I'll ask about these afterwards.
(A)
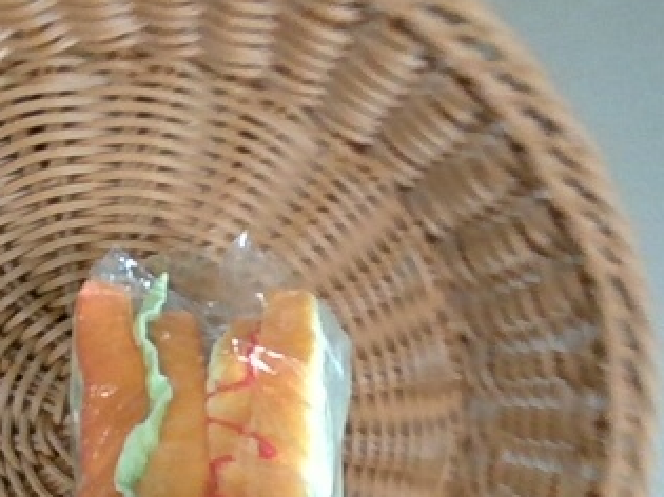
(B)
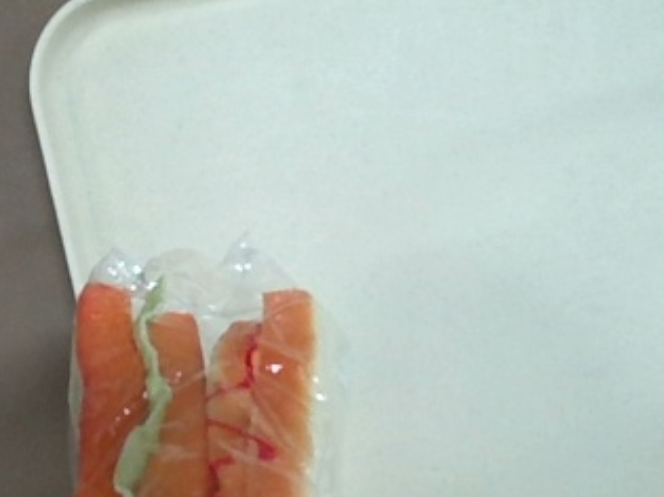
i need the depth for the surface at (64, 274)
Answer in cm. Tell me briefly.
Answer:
It's roughly 29.5 centimeters from the lens.
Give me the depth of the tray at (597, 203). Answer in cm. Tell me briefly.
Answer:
Its depth is about 31.4 centimeters.
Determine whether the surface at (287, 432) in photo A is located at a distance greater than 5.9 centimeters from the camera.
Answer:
yes
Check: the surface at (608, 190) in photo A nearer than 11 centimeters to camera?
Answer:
no
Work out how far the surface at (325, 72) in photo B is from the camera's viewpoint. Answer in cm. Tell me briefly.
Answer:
It's about 30.2 centimeters away.
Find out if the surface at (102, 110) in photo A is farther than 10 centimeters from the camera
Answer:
yes
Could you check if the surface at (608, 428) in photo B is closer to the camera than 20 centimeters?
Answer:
no
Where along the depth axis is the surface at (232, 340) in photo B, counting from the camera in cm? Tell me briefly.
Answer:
The depth is 15.6 centimeters.
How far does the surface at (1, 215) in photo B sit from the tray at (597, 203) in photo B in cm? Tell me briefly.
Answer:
Just about 21.9 centimeters.
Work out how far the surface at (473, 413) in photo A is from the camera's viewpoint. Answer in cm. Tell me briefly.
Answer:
26.1 centimeters, roughly.
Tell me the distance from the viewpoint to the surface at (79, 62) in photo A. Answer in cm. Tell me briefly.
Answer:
It's 23.3 centimeters away.
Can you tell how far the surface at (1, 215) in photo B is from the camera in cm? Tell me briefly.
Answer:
Around 29.2 centimeters.
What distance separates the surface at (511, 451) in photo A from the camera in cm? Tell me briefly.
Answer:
Estimated at 25.2 centimeters.
